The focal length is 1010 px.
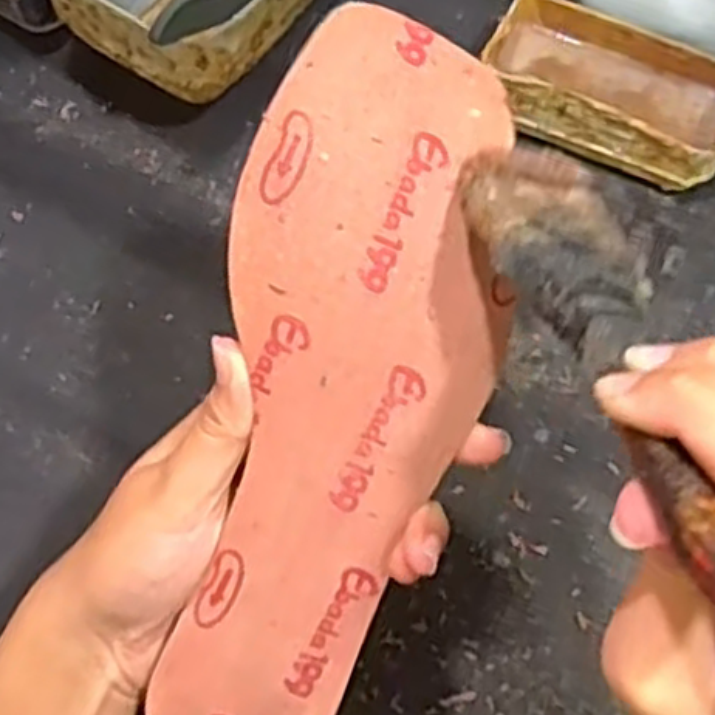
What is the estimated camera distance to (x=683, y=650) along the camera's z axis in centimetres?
22.2

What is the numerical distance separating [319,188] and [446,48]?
0.186 feet

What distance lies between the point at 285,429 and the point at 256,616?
0.062 m

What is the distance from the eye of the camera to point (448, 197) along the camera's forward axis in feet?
0.961

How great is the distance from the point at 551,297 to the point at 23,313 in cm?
32.4

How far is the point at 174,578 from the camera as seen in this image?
0.318 metres

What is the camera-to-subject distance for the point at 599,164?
52.2 centimetres

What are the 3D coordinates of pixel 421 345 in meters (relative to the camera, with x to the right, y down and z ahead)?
(0.018, -0.005, 0.301)

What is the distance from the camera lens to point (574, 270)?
24.8cm

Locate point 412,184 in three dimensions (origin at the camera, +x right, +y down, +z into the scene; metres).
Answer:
(0.016, -0.050, 0.290)

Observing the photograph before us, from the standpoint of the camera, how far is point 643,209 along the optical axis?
514 mm

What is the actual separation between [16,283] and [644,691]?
37.2 centimetres

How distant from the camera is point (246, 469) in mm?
313

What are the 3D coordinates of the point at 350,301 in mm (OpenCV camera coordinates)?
(-2, -17, 293)

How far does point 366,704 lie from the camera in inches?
17.10

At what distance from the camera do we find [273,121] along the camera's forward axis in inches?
10.90

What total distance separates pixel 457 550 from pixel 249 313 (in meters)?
0.202

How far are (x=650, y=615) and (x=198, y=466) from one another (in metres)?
0.138
